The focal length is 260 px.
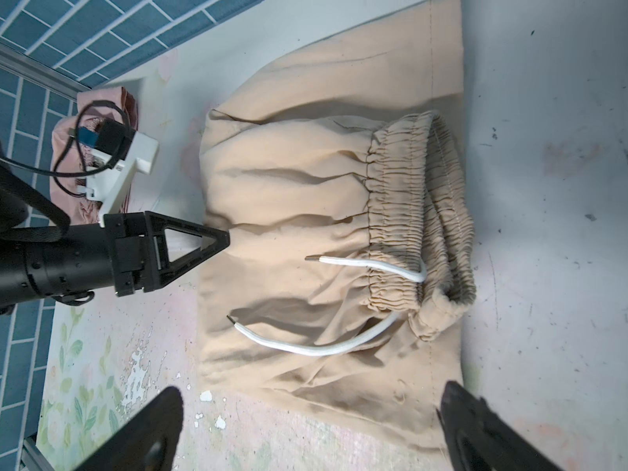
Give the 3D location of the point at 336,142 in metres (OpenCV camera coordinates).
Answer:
(0.017, -0.066, 0.207)

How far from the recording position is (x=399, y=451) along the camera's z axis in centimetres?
20.4

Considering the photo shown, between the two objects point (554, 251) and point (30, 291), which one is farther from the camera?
point (30, 291)

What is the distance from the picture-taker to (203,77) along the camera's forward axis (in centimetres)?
38.3

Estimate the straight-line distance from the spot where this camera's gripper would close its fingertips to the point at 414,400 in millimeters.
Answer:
133

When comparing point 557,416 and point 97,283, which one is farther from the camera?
point 97,283

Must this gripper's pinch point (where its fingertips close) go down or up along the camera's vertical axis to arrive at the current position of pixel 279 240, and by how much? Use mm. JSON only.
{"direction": "up", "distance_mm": 49}

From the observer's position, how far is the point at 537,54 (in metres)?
0.197

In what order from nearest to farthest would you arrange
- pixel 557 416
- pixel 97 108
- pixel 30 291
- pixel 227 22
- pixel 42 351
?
pixel 557 416 < pixel 30 291 < pixel 227 22 < pixel 97 108 < pixel 42 351

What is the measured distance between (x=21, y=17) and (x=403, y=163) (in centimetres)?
66.3

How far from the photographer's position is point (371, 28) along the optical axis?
0.803 feet

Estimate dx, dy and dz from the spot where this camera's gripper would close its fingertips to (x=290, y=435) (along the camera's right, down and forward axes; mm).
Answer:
(-20, 128, 157)

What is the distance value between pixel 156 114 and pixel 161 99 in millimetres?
25

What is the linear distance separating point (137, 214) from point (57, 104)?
62.1 cm

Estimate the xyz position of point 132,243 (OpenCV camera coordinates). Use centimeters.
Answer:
(-14.6, 0.7, 20.8)

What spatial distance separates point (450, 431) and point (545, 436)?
14.2cm

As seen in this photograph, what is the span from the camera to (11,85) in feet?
1.728

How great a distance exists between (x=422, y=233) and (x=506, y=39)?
0.156 m

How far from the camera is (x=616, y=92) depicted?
0.174 m

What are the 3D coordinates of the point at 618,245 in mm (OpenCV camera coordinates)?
(183, 6, 165)

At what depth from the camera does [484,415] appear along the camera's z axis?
0.253 ft

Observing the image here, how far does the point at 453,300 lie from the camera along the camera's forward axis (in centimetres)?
16.3

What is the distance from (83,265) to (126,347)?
0.864ft

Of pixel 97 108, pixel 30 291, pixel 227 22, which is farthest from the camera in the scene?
pixel 97 108

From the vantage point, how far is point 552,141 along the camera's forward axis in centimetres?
18.7

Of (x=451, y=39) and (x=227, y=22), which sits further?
(x=227, y=22)

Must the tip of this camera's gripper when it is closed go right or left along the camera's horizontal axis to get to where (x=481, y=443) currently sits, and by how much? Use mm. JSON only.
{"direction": "right", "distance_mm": 50}
